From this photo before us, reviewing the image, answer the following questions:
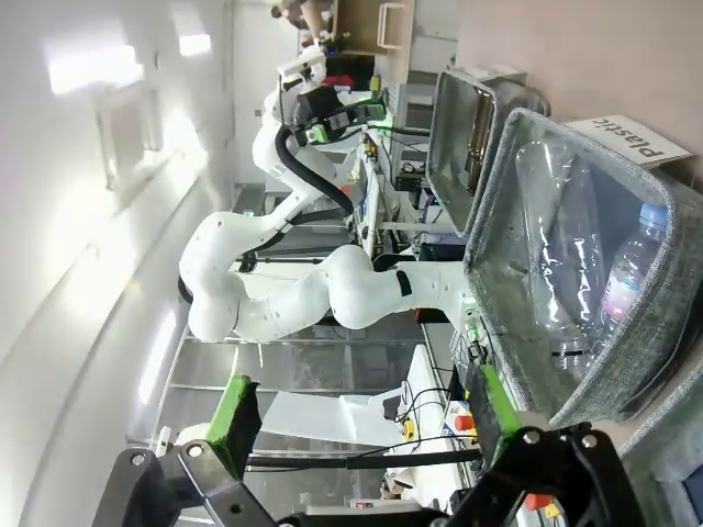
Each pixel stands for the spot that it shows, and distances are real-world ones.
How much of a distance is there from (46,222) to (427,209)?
7.115 feet

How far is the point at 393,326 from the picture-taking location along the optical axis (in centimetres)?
410.8

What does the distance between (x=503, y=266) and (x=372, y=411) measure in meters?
0.84

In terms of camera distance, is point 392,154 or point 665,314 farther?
point 392,154

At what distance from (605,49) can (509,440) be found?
1.427 feet

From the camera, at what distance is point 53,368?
162.1 cm

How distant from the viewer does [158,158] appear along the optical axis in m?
2.94

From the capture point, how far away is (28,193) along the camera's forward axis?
1443mm

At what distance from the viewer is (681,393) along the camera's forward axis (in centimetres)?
17.2

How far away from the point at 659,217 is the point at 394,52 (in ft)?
6.55

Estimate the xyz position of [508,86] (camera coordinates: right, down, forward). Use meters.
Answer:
(0.215, -0.254, 0.481)

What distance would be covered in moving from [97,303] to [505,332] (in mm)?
2426

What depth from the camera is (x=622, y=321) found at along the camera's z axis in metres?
0.22

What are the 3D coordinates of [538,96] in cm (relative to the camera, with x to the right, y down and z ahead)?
(25.0, -23.4, 45.9)

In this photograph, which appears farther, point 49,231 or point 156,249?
point 156,249

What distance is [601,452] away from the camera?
80 mm

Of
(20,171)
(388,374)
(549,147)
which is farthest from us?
(388,374)

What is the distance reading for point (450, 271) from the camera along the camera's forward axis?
2.989ft

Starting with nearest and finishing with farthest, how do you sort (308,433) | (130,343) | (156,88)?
1. (308,433)
2. (130,343)
3. (156,88)

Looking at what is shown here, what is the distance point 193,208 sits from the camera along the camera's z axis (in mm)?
3756

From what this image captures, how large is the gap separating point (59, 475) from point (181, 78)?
11.125 ft

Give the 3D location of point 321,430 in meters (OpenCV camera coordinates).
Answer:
(-0.092, 0.476, 1.119)

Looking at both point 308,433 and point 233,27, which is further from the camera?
point 233,27
